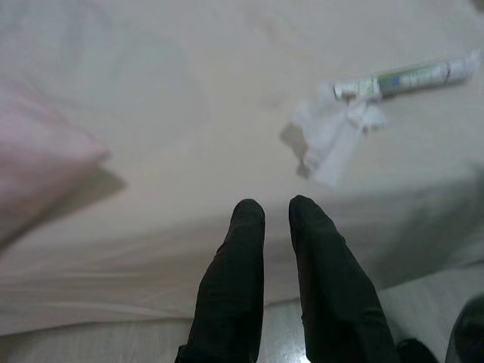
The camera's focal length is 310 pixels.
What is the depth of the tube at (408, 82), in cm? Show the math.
Real span ≈ 2.5 cm
Endpoints: (406, 69), (411, 91)
Span in pixels = sqrt((411 - 406)^2 + (91 - 69)^2) = 23 px
Depth = focal length * real span / span in pixels = 310 * 2.5 / 23 = 33.7 cm
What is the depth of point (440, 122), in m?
0.306
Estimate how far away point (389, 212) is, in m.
0.292
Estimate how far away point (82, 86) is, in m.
0.356
